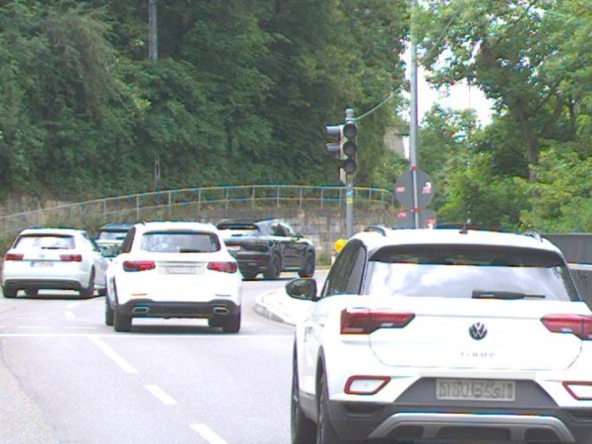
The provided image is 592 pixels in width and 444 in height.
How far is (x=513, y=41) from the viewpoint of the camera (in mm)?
65211

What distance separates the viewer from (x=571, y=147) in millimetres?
72142

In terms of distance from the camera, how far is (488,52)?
62.5 metres

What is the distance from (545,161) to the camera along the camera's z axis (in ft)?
224

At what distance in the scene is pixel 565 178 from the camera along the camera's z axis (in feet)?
214

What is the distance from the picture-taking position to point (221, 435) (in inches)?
893

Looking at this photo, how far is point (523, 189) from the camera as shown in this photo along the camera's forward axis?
7311cm

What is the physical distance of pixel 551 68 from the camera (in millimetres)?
64544

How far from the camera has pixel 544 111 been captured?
215 ft
